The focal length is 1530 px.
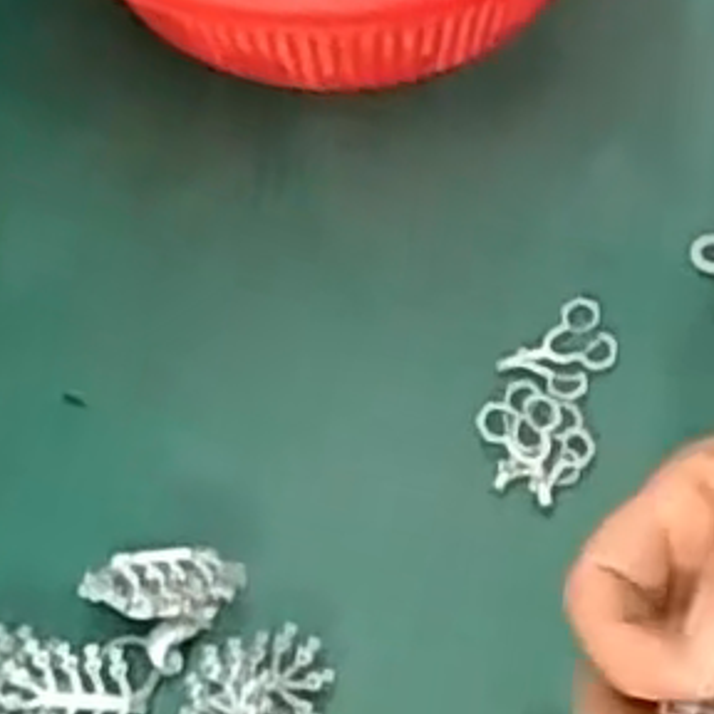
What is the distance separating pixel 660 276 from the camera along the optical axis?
1.600ft

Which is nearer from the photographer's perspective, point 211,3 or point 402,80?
point 211,3

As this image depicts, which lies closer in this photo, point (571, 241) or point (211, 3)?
point (211, 3)

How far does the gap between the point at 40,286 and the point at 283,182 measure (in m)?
0.087

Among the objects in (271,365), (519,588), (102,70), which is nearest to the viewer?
(519,588)

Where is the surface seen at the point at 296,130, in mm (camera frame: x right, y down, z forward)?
(-21, -78, 523)

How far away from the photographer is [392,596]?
0.440m

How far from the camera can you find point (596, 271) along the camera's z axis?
48.9cm

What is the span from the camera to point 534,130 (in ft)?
1.689

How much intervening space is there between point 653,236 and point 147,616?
0.649ft

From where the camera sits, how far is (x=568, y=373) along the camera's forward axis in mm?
469

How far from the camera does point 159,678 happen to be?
1.409 feet

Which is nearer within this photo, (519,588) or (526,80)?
(519,588)

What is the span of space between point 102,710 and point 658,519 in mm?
162

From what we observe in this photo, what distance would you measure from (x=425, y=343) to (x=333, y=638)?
0.325ft

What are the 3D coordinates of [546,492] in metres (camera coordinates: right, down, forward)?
(0.055, 0.039, 0.450)

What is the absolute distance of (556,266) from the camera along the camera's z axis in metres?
0.492

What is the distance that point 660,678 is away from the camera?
1.067 feet

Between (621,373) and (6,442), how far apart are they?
188 millimetres

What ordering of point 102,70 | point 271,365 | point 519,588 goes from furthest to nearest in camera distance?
point 102,70, point 271,365, point 519,588

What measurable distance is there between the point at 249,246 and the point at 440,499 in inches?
4.39

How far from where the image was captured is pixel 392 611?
438 mm

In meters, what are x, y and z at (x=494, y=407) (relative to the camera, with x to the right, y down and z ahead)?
(0.041, 0.015, 0.461)
